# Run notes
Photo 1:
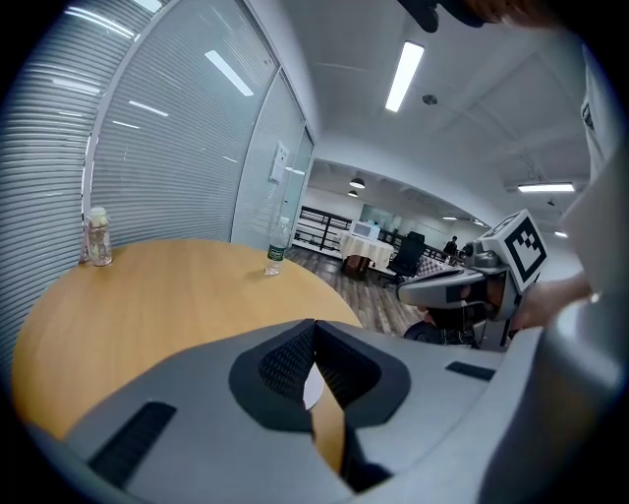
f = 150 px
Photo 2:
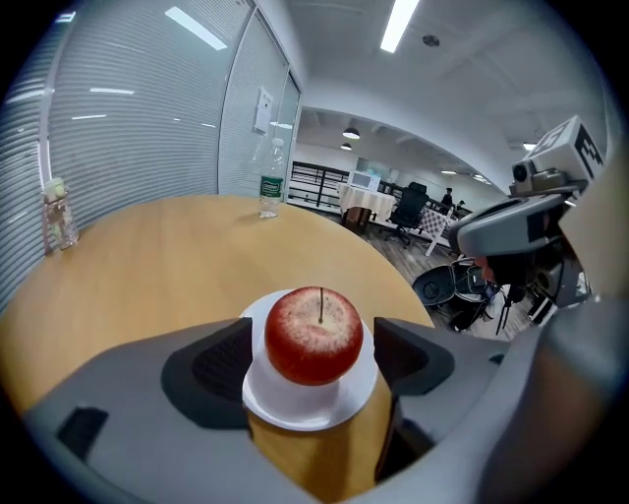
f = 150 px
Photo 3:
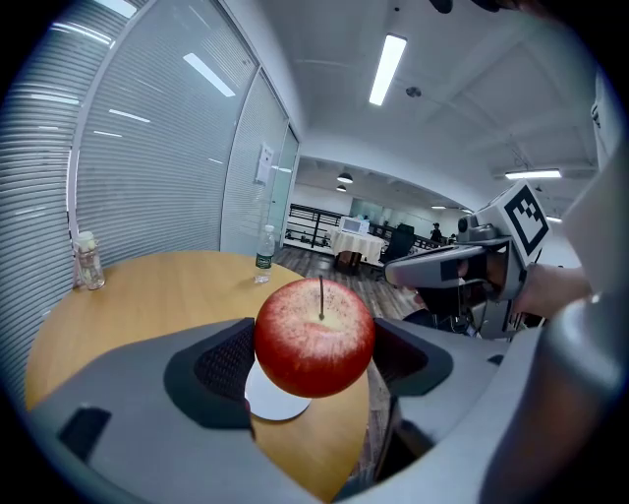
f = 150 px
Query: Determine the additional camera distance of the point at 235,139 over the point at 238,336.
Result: Approximately 0.98 metres.
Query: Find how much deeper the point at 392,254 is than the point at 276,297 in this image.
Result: Approximately 2.71 metres.
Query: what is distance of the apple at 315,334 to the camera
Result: Approximately 0.06 metres.
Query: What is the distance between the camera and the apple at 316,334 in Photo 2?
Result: Approximately 0.10 metres.
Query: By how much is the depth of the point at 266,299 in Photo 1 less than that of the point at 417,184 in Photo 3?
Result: 2.34 metres.
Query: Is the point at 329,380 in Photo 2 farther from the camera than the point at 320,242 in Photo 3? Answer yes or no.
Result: No.
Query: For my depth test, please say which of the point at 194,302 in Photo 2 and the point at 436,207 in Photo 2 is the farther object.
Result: The point at 436,207 in Photo 2.
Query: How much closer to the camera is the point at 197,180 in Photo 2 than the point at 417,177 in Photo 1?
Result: 1.83 metres.
